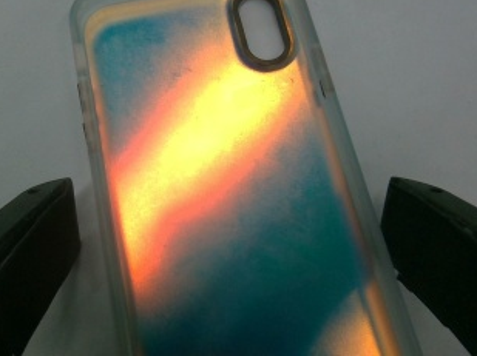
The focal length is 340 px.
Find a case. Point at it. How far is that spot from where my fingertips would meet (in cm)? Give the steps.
Where the fingertips would meet: at (223, 193), depth: about 11.4 cm
Case: at (230, 187), depth: about 10.2 cm
Forward = object depth - fingertip depth = 10.2 - 11.4 = -1.2 cm
Right of the fingertips: about 0.1 cm
Down from the fingertips: about -0.3 cm
Total distance = sqrt(forward^2 + right^2 + down^2) = sqrt((-1.2)^2 + 0.1^2 + (-0.3)^2) = 1.2 cm
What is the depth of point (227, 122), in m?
0.107
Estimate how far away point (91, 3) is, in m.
0.117
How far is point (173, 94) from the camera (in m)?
0.109
